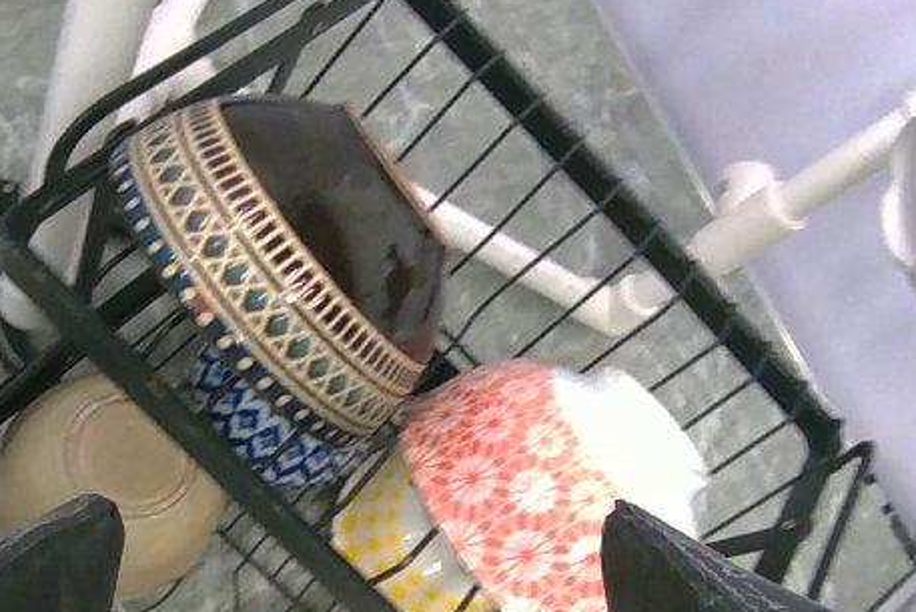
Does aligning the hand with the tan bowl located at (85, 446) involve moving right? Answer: No
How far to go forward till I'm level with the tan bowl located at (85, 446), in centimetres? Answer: About 14.8 centimetres
